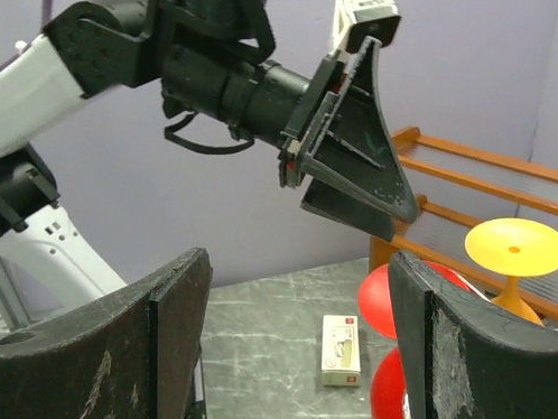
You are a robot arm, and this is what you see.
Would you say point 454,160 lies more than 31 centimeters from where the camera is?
Yes

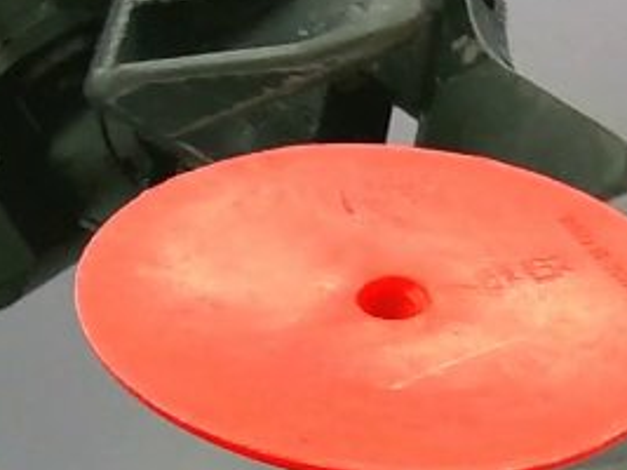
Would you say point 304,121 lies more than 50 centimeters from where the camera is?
No

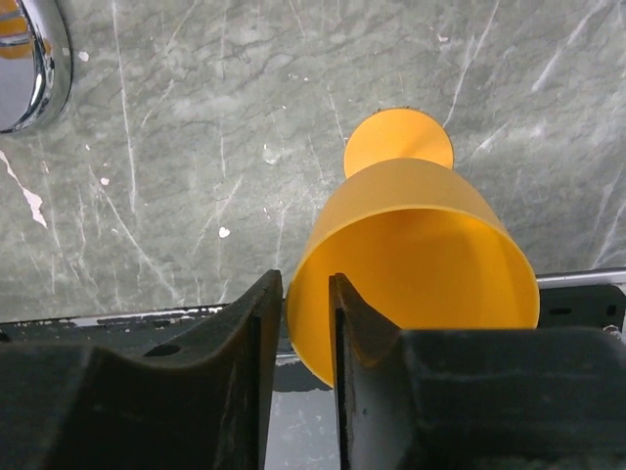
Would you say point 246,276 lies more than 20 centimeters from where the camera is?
Yes

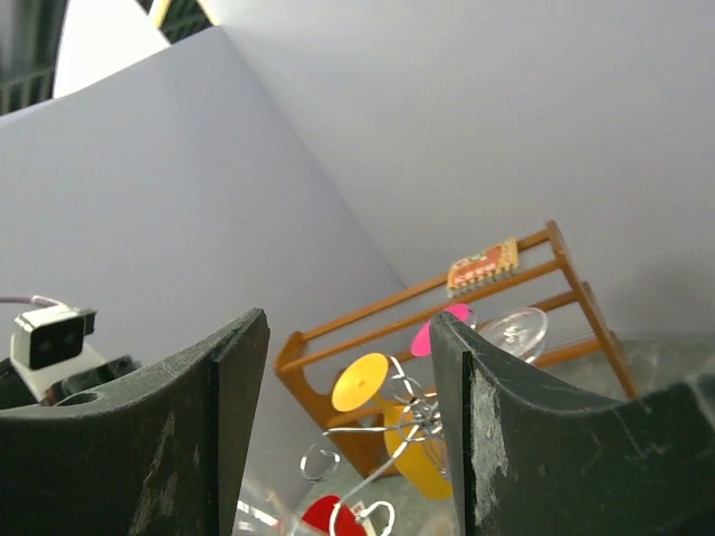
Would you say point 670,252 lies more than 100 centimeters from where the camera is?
No

